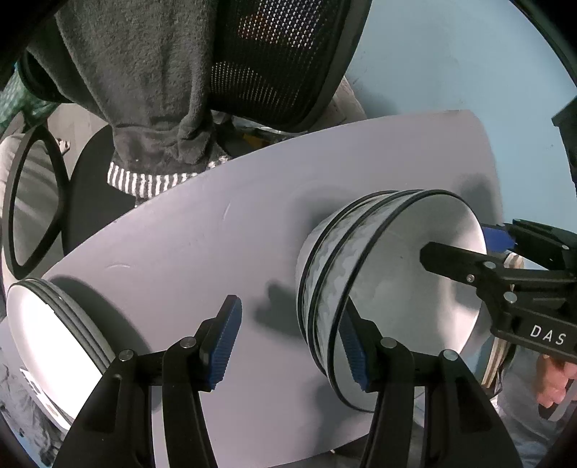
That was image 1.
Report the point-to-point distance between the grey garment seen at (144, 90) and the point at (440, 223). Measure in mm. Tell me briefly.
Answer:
313 millimeters
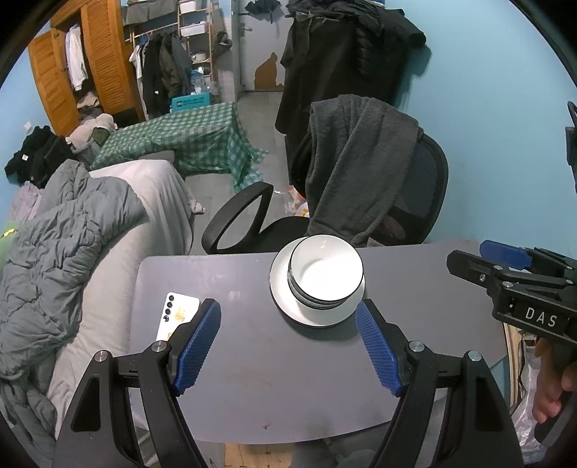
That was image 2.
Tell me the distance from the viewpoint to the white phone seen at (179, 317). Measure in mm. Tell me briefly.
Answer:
Depth: 343 millimeters.
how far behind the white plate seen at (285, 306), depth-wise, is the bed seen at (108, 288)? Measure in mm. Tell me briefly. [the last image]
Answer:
by 235 millimeters
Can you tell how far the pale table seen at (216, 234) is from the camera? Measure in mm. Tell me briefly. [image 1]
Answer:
That's 143 millimeters.
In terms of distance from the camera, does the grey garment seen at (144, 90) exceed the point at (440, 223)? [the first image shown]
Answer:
yes
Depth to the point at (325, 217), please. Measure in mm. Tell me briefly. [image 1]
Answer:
Approximately 154 millimeters.
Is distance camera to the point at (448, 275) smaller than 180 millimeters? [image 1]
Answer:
yes
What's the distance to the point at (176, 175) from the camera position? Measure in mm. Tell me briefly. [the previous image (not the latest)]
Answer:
It's roughly 290 millimeters from the lens.
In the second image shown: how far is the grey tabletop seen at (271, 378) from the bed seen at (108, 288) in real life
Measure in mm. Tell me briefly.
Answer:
roughly 642 millimeters
